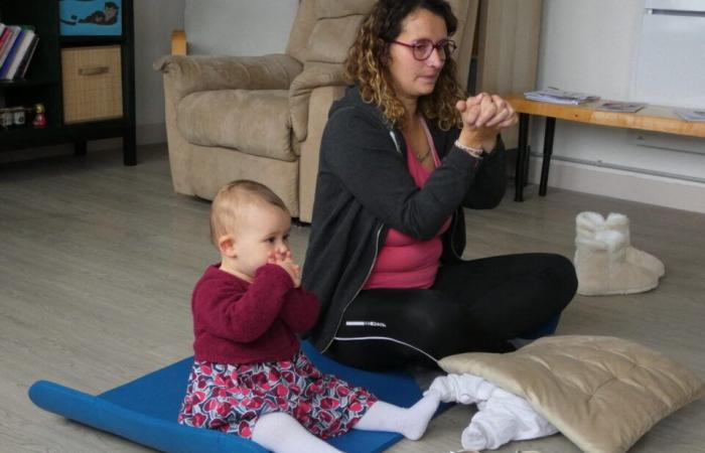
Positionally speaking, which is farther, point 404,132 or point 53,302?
point 53,302

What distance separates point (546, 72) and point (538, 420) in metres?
2.64

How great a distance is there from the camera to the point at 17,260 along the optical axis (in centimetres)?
304

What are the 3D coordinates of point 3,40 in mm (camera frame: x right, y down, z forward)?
(-1411, -751, 4074)

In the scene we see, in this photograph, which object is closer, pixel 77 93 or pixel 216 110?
pixel 216 110

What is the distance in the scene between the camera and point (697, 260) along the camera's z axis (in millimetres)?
3254

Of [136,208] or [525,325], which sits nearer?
[525,325]

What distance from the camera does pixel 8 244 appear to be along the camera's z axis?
10.5 feet

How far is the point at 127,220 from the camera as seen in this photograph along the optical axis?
3.54 meters

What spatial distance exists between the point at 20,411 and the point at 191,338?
503 millimetres

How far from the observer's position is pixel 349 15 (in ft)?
12.9

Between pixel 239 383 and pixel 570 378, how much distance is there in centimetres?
65

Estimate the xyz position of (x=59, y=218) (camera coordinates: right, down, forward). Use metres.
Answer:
(-1.03, -0.03, 3.54)

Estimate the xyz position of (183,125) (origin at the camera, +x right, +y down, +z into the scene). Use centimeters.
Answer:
(-63, -38, 377)

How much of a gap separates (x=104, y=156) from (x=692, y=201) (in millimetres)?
2613

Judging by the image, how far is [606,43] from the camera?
13.3 ft

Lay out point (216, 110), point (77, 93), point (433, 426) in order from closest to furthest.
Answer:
point (433, 426) < point (216, 110) < point (77, 93)

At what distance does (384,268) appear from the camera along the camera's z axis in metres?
2.12

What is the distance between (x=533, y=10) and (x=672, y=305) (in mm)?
1751

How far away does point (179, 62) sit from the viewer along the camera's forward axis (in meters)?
3.79

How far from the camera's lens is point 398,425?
1.88 metres

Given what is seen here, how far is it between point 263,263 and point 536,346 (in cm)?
70

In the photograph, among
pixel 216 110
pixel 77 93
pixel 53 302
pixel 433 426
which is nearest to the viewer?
pixel 433 426
